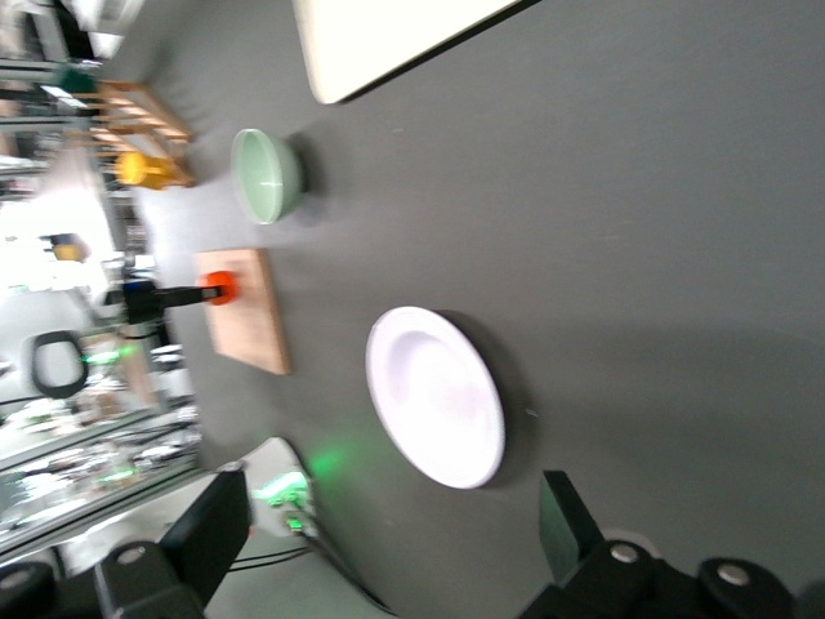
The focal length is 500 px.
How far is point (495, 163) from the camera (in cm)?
46.0
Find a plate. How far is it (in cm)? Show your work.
Location: (433, 393)
Endpoints: (392, 311), (479, 485)
Apparent size = √((479 - 392)² + (485 - 311)²) = 195 px
Real size ≈ 21.7 cm
Depth = focal length · real size / apparent size = 500 · 21.7 / 195 = 55.6 cm
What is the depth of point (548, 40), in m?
0.39
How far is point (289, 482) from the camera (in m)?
0.98
